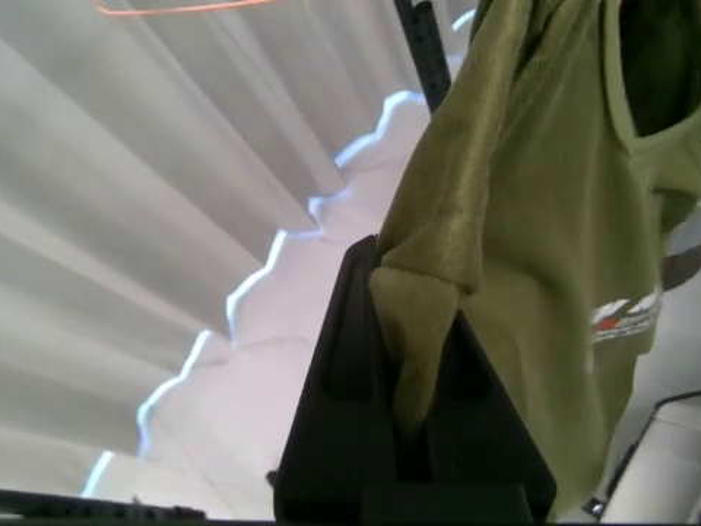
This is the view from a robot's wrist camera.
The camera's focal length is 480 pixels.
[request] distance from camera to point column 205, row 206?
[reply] 1.23 meters
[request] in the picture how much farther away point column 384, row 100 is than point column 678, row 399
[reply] 0.84 meters
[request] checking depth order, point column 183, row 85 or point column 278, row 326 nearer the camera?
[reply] Point column 183, row 85
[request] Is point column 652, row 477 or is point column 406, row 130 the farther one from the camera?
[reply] Point column 406, row 130
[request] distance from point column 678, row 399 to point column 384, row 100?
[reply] 1.19 meters
